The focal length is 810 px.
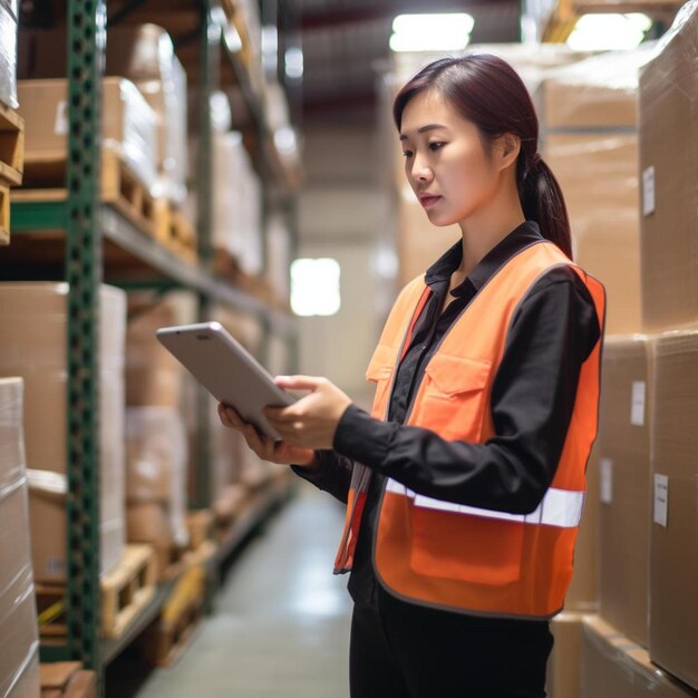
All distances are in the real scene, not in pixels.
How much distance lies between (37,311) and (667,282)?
1.99m

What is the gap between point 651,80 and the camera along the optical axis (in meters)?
2.25

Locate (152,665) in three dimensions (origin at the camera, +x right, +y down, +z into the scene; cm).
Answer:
(-94, 150, 385)

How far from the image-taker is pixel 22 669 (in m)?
2.06

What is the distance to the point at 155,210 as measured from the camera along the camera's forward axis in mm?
3775

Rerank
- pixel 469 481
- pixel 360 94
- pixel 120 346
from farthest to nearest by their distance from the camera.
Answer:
1. pixel 360 94
2. pixel 120 346
3. pixel 469 481

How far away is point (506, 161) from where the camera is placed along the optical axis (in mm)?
1562

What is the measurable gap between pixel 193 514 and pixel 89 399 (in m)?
2.29

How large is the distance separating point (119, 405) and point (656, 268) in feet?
6.90

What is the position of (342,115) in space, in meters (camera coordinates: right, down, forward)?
(-0.10, -3.72, 12.89)

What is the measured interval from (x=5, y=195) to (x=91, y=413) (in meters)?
0.94

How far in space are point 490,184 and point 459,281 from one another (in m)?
0.22

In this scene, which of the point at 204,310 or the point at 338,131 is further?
the point at 338,131

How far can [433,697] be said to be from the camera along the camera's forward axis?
1415 millimetres

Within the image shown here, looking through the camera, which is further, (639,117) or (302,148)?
(302,148)

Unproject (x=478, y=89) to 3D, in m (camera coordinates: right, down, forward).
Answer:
(0.24, -0.48, 1.50)

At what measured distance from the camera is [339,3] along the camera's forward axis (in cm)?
975

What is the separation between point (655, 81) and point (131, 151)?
196cm

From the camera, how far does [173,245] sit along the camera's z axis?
406 cm

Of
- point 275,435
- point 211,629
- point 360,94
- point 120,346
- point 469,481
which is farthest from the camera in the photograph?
point 360,94

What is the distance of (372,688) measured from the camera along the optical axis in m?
1.57

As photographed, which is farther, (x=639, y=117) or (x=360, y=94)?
(x=360, y=94)

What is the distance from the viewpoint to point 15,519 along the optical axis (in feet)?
6.84
